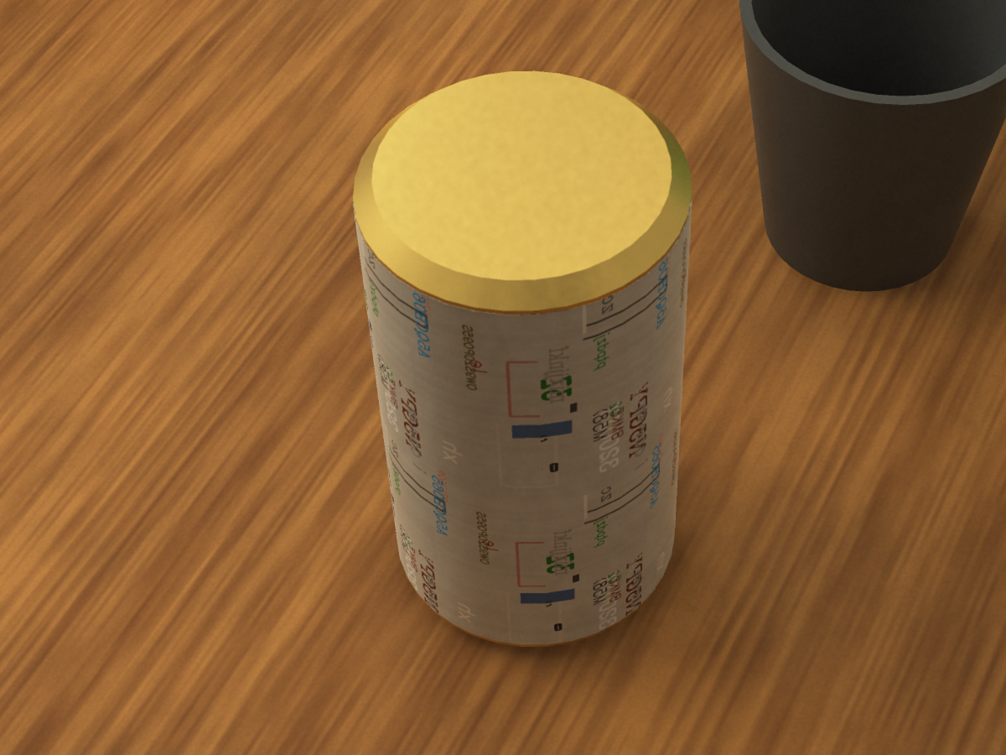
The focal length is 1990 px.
spatial distance the can at pixel column 528, row 348 to the spot at column 662, row 80 ... 22.7 centimetres.
the can at pixel column 528, row 348 camera distance ... 37.3 centimetres.
camera depth of the spot at column 358, row 444 ... 49.8 centimetres.
real distance the spot at column 682, row 484 to the spot at column 358, row 444 ... 8.2 centimetres.
the spot at column 16, row 502 distance to camera ... 48.9 centimetres.
